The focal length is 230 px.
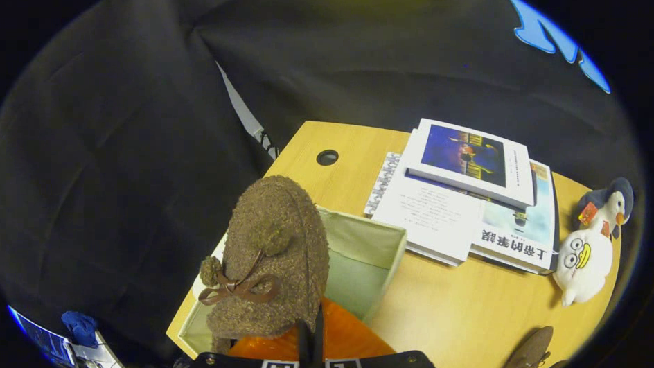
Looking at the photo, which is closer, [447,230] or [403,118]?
[447,230]

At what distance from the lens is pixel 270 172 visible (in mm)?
600

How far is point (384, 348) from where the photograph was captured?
0.07 m

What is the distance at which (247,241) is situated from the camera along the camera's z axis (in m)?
0.11

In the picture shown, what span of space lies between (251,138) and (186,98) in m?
0.35

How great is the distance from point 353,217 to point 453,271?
0.24 m

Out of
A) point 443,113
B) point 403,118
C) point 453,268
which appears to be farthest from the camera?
point 403,118

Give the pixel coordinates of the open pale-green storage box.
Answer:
[364,256]

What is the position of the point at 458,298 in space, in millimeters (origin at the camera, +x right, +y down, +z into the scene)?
(221, 204, 282)

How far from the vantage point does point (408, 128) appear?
0.61 meters

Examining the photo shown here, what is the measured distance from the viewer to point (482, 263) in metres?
0.31

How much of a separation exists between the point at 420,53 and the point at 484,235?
0.47m

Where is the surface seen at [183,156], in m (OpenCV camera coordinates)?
(-0.475, -0.119, 0.654)

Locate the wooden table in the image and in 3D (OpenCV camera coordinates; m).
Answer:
(465, 312), at (0.231, 0.226, 0.261)

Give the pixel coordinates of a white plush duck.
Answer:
[589, 249]

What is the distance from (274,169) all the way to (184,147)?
0.35 metres

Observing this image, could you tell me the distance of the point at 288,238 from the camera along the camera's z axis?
0.370 ft

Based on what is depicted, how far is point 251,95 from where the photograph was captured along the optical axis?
0.78 m

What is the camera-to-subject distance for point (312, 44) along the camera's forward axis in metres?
0.51

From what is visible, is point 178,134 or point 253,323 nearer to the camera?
point 253,323

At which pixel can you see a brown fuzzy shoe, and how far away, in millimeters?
(271, 256), 108 millimeters
